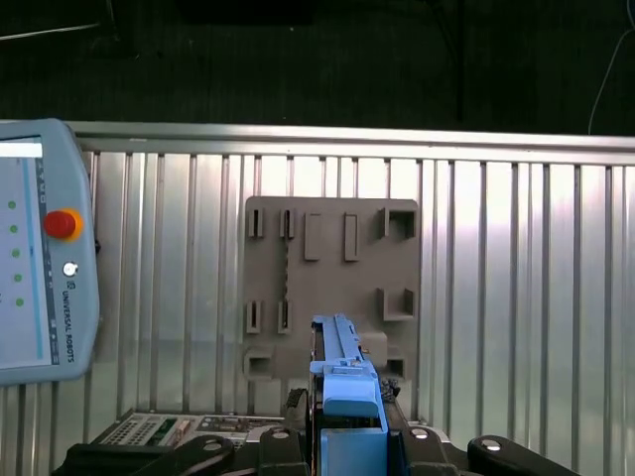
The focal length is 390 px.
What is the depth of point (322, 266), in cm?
46.7
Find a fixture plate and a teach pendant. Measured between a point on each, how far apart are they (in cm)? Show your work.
Fixture plate: pixel (332, 283), depth ≈ 46.7 cm
Teach pendant: pixel (40, 249), depth ≈ 43.6 cm
Gap across the image ≈ 33.2 cm
Depth gap = 46.7 − 43.6 = 3.1 cm
Straight-line distance = √(gap across the image² + depth gap²) = √(33.2² + 3.1²) = 33.3 cm
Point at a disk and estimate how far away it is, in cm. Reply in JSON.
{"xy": [342, 381], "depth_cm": 13.3}
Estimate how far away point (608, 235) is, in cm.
48.2
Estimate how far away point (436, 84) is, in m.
1.298
